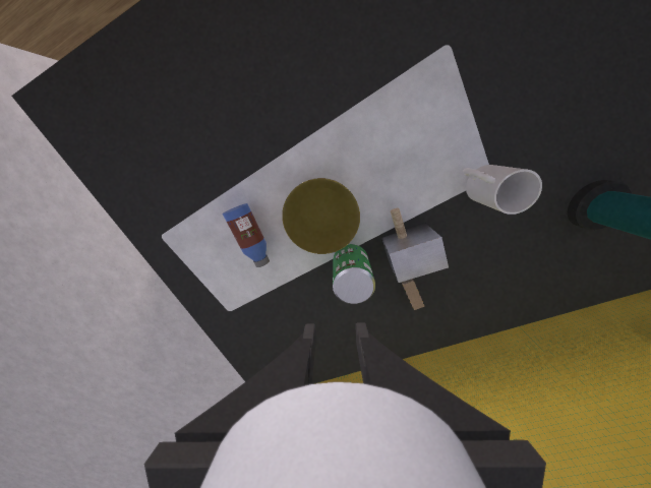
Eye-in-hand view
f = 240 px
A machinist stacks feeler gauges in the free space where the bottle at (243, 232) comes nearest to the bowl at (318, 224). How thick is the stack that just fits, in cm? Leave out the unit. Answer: 6.3
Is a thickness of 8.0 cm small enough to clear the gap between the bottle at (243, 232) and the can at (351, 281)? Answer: yes
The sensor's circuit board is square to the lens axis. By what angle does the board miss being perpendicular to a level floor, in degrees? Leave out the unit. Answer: 67
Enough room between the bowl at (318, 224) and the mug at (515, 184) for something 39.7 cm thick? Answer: no
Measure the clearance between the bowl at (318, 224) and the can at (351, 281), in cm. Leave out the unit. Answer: 1.9
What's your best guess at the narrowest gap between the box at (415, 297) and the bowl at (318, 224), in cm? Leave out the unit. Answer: 16.4
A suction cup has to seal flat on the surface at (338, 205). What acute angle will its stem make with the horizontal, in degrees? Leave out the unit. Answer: 89
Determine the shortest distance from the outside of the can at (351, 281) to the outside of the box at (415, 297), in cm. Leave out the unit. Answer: 8.3
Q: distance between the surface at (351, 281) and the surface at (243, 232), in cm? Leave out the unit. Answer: 21.7
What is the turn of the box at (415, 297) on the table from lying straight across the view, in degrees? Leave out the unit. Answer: 63
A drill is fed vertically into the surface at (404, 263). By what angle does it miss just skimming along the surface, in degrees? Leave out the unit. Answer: 90
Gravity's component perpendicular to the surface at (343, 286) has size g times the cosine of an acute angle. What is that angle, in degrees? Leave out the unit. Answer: 0
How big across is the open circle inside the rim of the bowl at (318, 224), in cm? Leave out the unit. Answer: 13.4
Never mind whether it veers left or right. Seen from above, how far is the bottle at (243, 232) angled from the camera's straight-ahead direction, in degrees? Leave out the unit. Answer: 24
